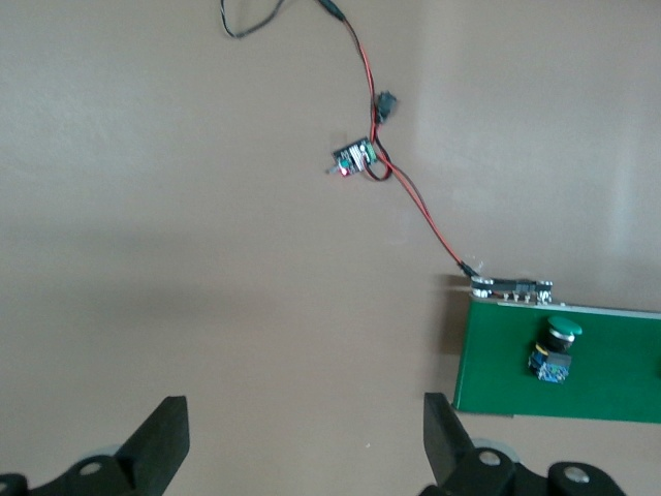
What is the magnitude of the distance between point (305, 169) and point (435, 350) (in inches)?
12.42

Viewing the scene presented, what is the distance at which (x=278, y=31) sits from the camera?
19.49 inches

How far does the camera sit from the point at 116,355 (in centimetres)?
54.7

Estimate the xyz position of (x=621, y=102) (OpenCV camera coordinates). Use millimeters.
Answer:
(390, -203, 538)

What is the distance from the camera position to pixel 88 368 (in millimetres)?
547

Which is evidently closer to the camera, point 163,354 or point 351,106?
point 351,106

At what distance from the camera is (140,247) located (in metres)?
0.527

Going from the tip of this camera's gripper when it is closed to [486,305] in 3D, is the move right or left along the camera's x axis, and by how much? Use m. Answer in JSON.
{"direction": "right", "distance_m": 0.202}

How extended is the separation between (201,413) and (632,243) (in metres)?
0.666

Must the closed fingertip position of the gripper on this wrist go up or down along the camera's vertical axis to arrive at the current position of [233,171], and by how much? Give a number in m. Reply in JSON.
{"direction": "up", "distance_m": 0.168}

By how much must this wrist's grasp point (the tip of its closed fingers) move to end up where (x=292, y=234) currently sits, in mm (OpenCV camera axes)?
(-45, -87, 373)

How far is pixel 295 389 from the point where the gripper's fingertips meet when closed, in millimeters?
432

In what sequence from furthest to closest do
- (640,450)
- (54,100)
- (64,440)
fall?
1. (640,450)
2. (64,440)
3. (54,100)

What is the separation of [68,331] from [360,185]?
441 millimetres

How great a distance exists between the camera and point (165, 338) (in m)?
0.549

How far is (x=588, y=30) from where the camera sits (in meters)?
0.520

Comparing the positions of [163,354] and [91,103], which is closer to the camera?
[91,103]

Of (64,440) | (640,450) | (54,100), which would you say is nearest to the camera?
(54,100)

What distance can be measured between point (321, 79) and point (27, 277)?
0.464 metres

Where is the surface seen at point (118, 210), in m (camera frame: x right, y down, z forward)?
(-0.280, -0.055, 0.517)

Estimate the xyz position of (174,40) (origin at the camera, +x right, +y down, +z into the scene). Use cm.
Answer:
(-19.7, -26.1, 48.9)

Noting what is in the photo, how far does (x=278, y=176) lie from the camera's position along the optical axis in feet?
1.719

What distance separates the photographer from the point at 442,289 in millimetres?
564

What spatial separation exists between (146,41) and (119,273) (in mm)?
295

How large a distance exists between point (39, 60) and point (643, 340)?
842 mm

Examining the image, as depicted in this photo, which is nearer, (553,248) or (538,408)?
(538,408)

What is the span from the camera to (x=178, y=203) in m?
0.521
